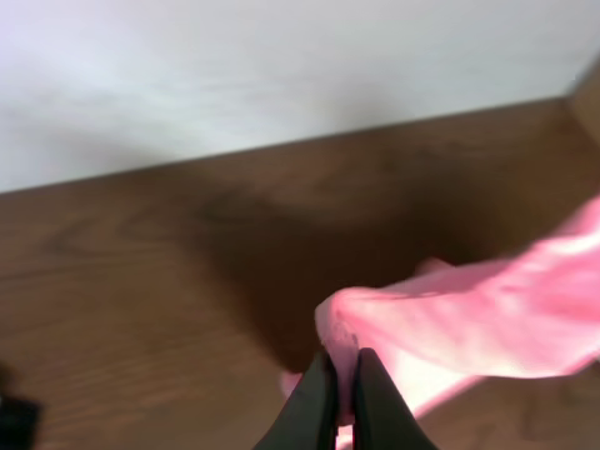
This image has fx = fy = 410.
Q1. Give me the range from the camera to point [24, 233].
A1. The range from the camera to point [24, 233] is 581 mm.

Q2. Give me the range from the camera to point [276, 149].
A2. The range from the camera to point [276, 149] is 721 mm.

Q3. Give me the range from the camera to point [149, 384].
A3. The range from the camera to point [149, 384] is 505 mm.

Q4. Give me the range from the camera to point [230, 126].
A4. The range from the camera to point [230, 126] is 646 mm.

